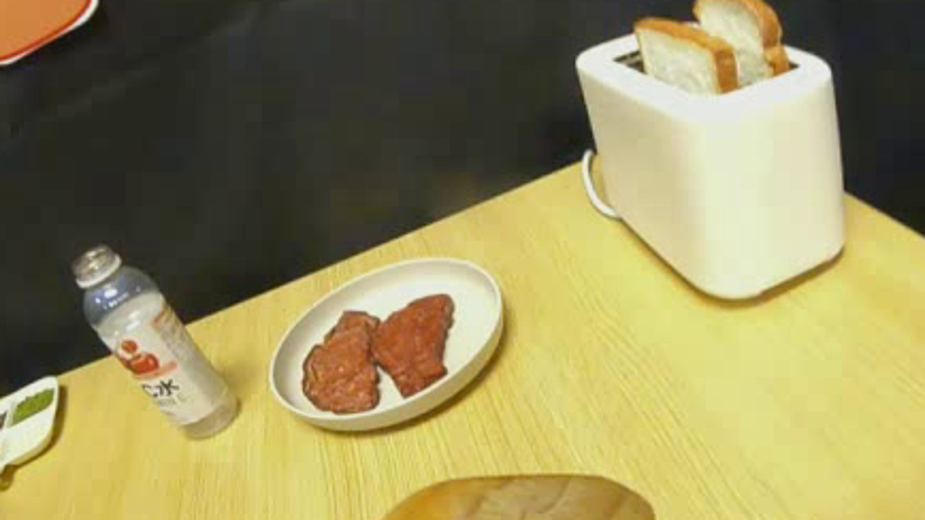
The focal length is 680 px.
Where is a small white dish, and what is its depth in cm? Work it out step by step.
Position in the image: (442, 273)
Endpoints: (280, 401), (499, 291)
Size in the image = √((499 - 280)² + (401 - 291)²) = 245 px
Actual size ≈ 21.0 cm
Depth = focal length · actual size / size in the image = 680 · 21.0 / 245 = 58.3 cm
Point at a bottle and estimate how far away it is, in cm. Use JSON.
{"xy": [128, 312], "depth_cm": 50.1}
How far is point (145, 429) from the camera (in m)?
0.613
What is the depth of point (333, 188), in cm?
75.8
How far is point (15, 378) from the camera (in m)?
0.839
